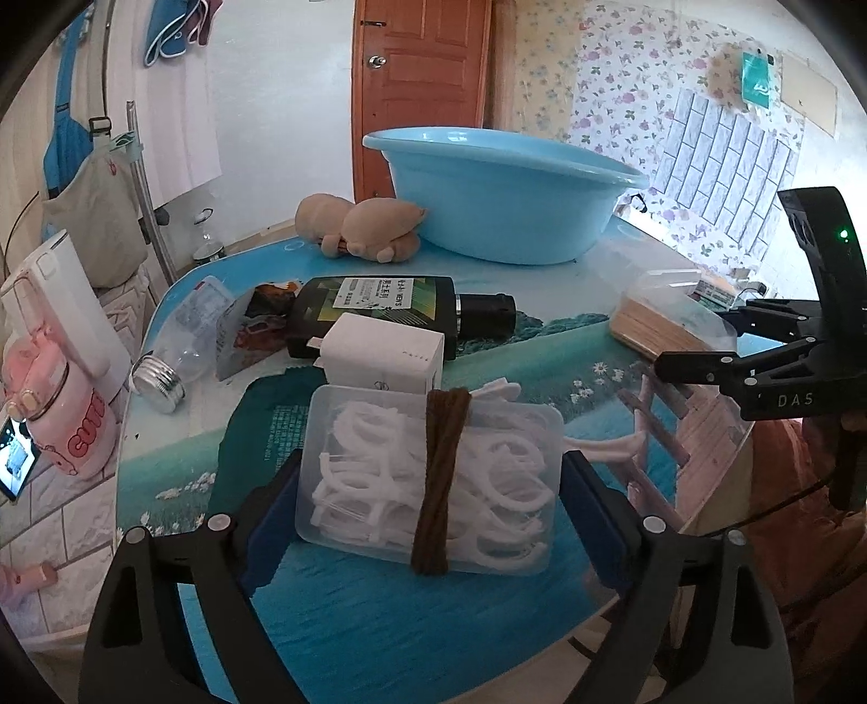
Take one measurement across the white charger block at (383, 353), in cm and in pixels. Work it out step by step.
Actual size ~ 4.5 cm
Edges: (320, 346), (442, 360)
Apparent size = sqrt((442 - 320)**2 + (360 - 346)**2) = 123 px
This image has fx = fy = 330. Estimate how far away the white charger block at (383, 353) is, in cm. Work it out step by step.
Depth = focal length * actual size / apparent size = 330 * 4.5 / 123 = 12.1 cm
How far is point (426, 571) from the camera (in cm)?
8.1
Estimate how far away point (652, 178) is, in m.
1.092
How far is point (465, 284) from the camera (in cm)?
21.8
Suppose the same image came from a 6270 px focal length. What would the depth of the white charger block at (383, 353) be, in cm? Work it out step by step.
Depth = focal length * actual size / apparent size = 6270 * 4.5 / 123 = 229.4 cm
